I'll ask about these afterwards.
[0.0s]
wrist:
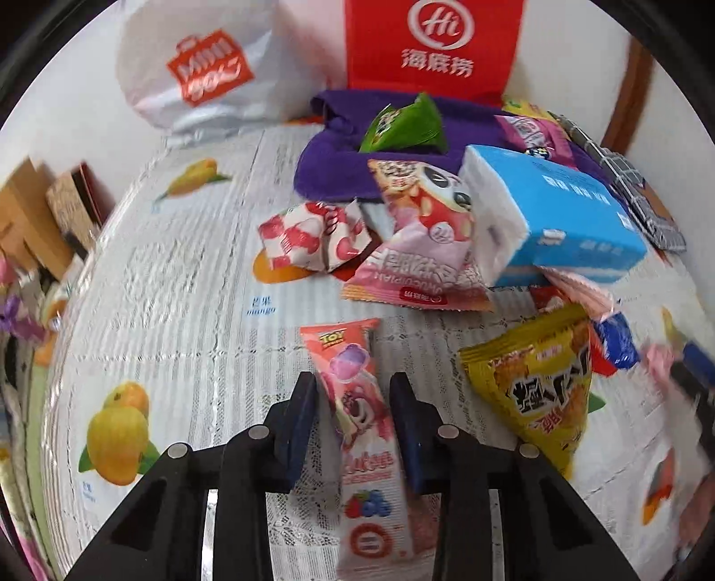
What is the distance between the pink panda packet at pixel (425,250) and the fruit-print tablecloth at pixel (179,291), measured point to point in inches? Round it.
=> Approximately 6 in
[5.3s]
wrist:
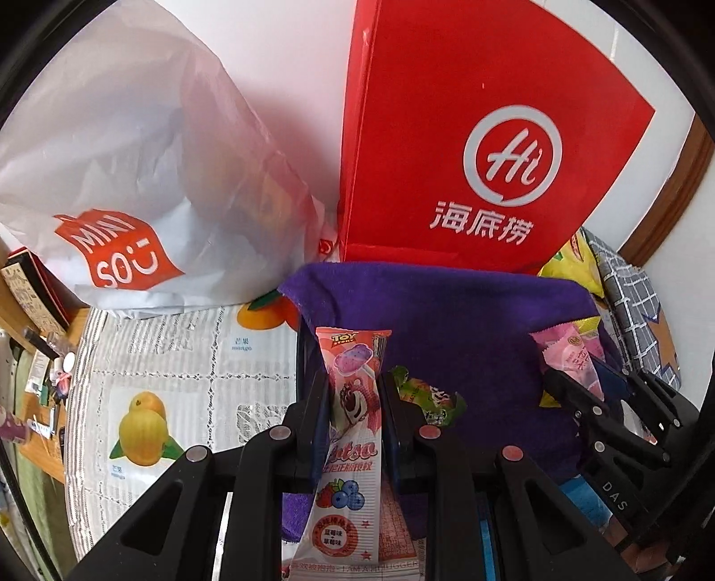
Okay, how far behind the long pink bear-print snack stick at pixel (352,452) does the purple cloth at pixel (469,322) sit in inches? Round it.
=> Approximately 7 in
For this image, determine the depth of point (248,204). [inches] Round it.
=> Approximately 6 in
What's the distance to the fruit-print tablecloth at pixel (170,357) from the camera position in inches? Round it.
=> Approximately 8 in
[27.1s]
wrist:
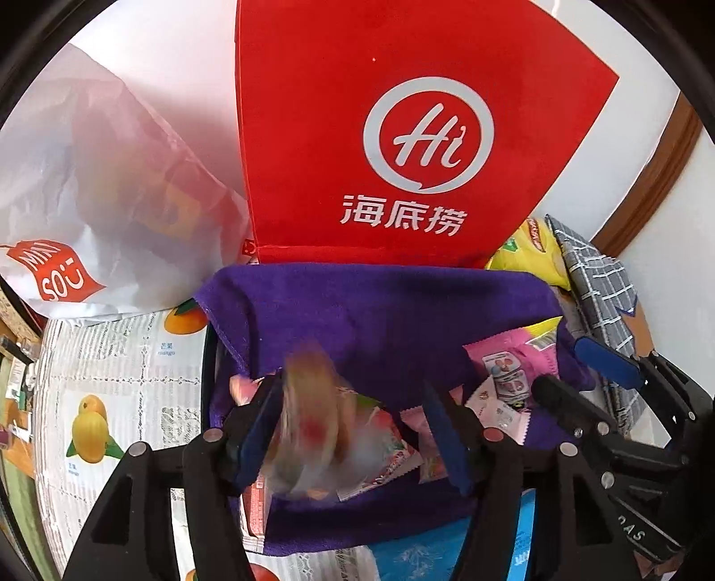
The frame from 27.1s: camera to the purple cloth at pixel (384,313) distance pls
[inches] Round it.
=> Approximately 10 in
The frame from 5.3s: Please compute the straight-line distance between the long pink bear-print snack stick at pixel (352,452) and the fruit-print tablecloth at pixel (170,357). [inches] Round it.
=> Approximately 8 in
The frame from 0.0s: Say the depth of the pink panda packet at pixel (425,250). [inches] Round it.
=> Approximately 5 in
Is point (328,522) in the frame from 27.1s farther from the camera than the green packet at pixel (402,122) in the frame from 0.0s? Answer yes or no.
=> No
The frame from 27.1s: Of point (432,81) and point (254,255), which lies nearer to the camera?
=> Point (432,81)
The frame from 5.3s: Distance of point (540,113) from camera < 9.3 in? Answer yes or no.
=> Yes
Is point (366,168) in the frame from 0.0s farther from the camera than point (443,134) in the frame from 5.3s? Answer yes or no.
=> Yes
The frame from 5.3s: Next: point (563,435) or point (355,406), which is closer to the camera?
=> Point (355,406)
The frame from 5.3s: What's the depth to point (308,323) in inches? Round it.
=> Approximately 8 in
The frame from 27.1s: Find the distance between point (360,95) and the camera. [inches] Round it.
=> Approximately 4 in
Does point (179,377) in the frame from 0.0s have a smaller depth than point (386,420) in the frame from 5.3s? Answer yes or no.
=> No
